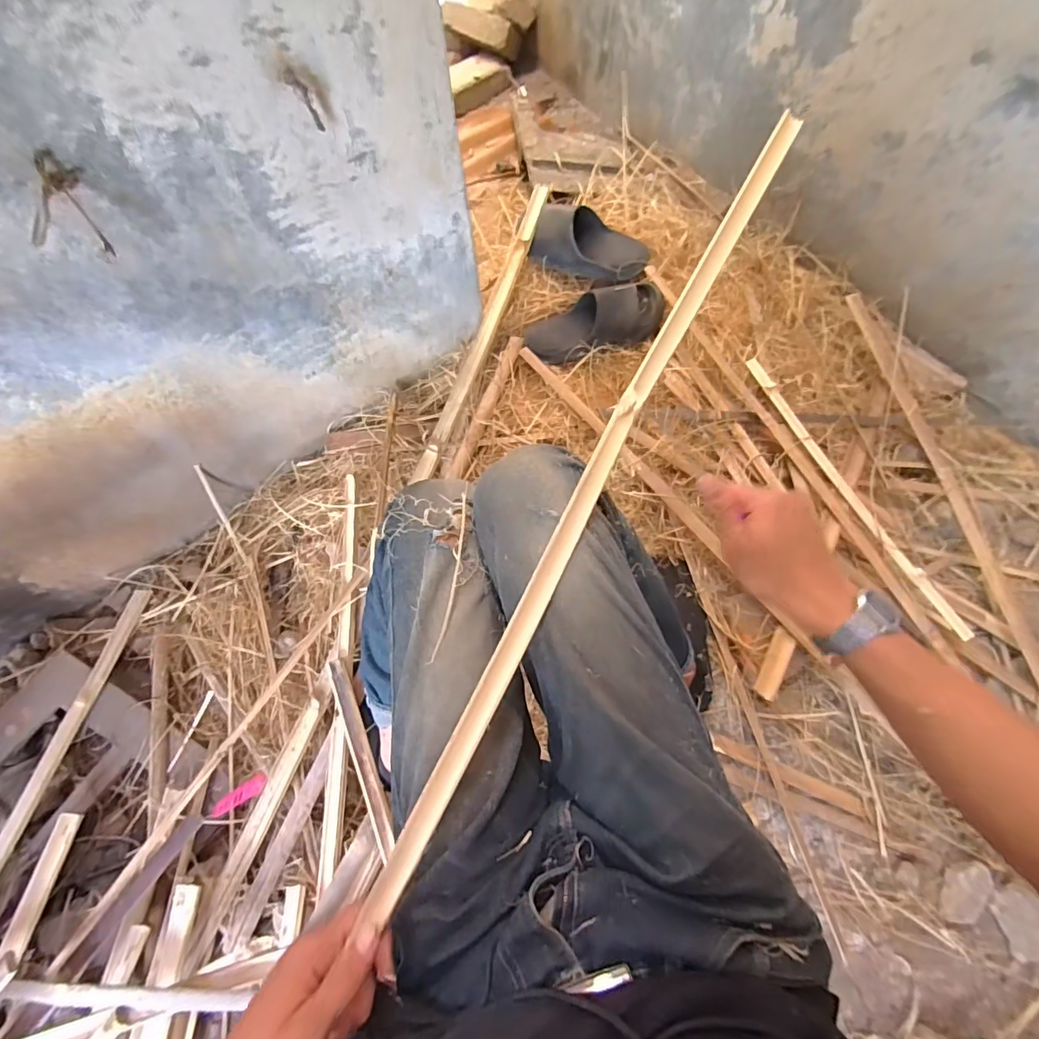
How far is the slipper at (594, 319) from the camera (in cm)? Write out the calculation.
Edge pixels: (523, 343), (665, 303)
Physical span parallel to the image plane ≈ 29.2 cm
Span in pixels = √((665 - 523)² + (343 - 303)²) = 148 px
Focal length ≈ 480 px
Distance from the camera = focal length × physical span / span in pixels = 480 × 29.2 / 148 = 94.7 cm
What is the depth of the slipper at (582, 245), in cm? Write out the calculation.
Edge pixels: (536, 226), (648, 263)
Physical span parallel to the image plane ≈ 23.9 cm
Span in pixels = √((648 - 536)² + (263 - 226)²) = 118 px
Distance from the camera = focal length × physical span / span in pixels = 480 × 23.9 / 118 = 97.2 cm
